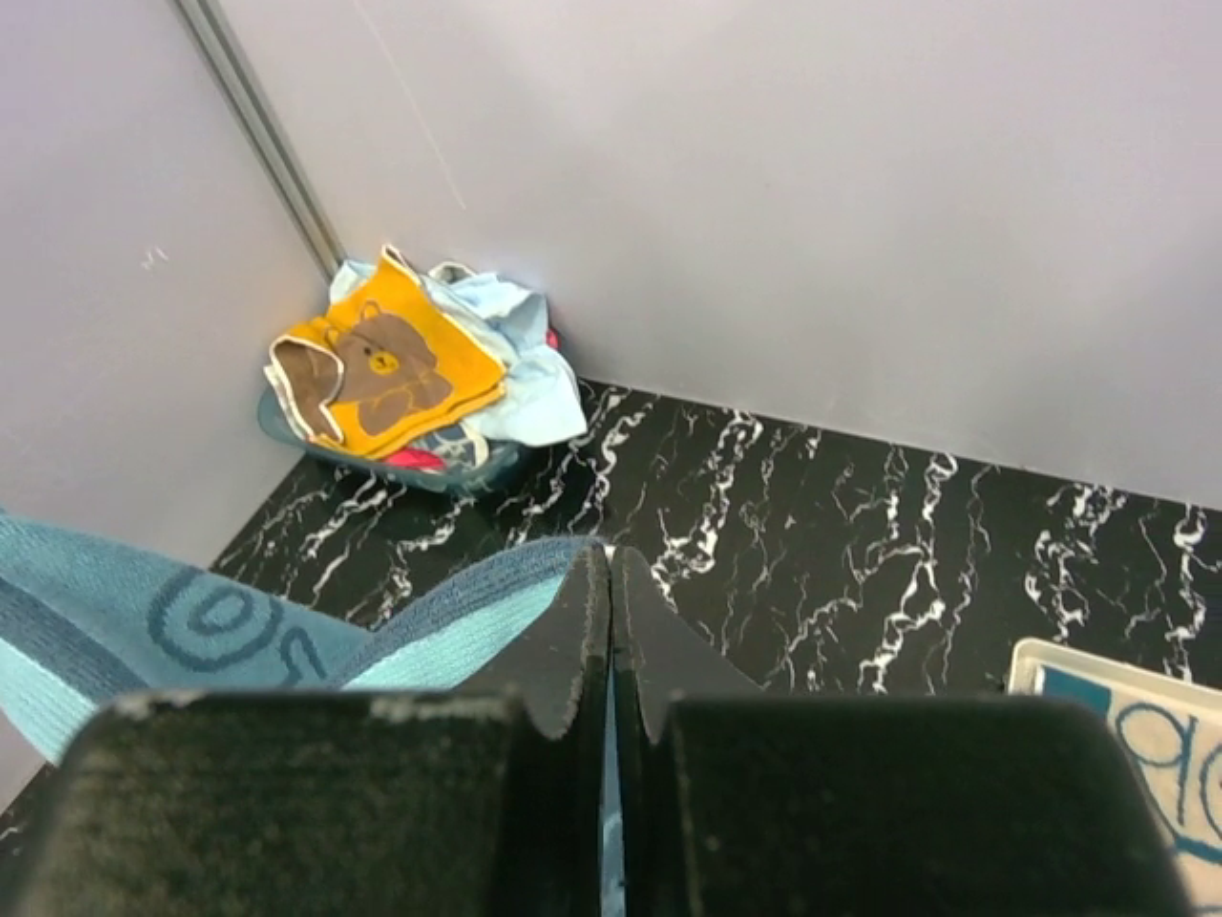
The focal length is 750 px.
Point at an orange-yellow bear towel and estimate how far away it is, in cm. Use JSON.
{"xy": [379, 371], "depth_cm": 91.5}
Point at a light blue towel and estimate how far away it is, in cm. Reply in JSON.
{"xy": [537, 411], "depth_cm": 78.8}
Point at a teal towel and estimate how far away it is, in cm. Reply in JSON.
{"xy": [104, 619], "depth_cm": 20.9}
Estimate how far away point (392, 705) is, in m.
0.034
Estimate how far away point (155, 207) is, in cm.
74.5
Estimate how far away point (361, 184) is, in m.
0.835
